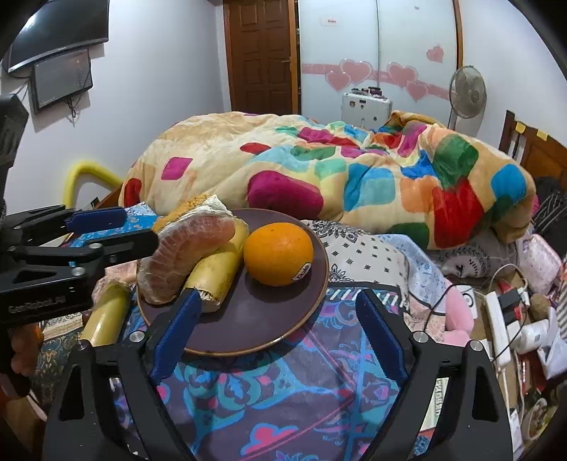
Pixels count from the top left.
Tell me the distance from the viewpoint to the plate at column 262, row 319. Tell me briefly.
Answer: The plate at column 262, row 319 sits about 17.2 centimetres away.
What depth would a depth sensor at the camera report for point column 178, row 398? Tell me briefly.
Answer: Around 12.1 centimetres.
Guess how far point column 175, row 160 is from the lens. Tell me briefly.
Answer: About 56.4 centimetres from the camera.
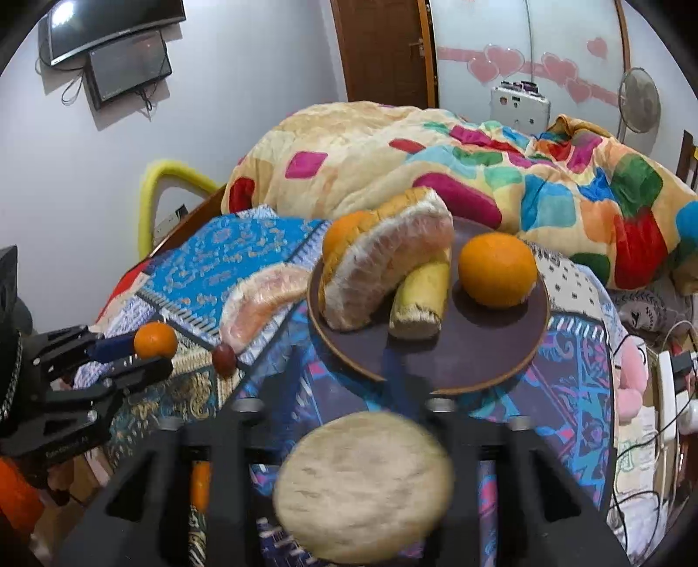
Tell me the distance from the viewpoint to the brown plate at column 480, row 349. Tell me briefly.
Answer: The brown plate at column 480, row 349 sits about 16.3 centimetres away.
What depth would a depth sensor at the camera report for the pomelo wedge at column 384, row 266? Tell me briefly.
Answer: Around 16.8 centimetres.
Guess how far point column 387, row 258 is from the lens. Tell me briefly.
Answer: About 16.5 centimetres from the camera.
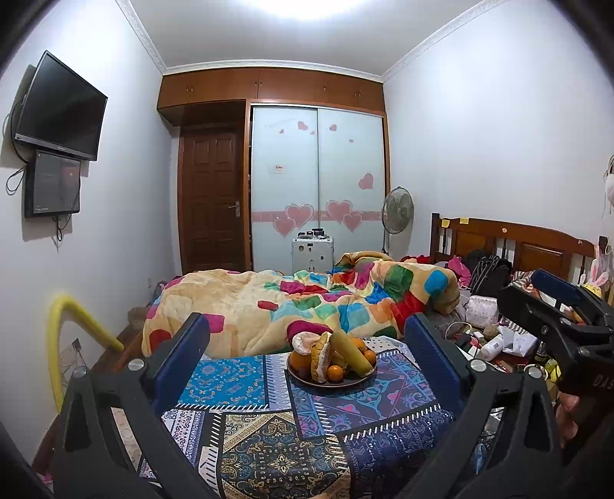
Tell me the distance from the viewpoint to the brown door at column 213, row 200. Tell me briefly.
Answer: The brown door at column 213, row 200 sits about 270.5 centimetres away.
What depth would a depth sensor at the camera report for the heart-decorated wardrobe at column 318, row 184? Tell me briefly.
Answer: Around 234.1 centimetres.
Guess how far the patchwork quilt at column 307, row 303 is from the lens. Tell me briefly.
Answer: About 95.0 centimetres from the camera.
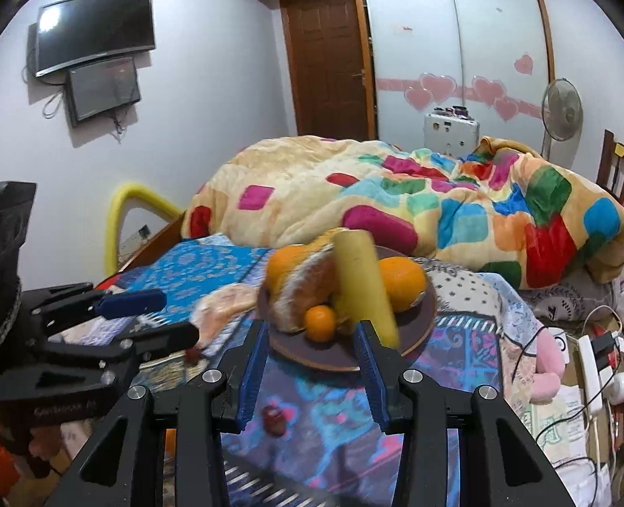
Tell me the distance from the viewpoint to the pale wedge at column 223, row 310. Tell me briefly.
Answer: The pale wedge at column 223, row 310 sits about 27.7 centimetres away.
What depth would a depth sensor at the camera report for the dark round plate at column 421, row 327? Tell me briefly.
Answer: Around 22.1 centimetres.
Guess how far the orange wedge at column 304, row 289 is from the lens. Tell me briefly.
Answer: About 23.4 centimetres from the camera.
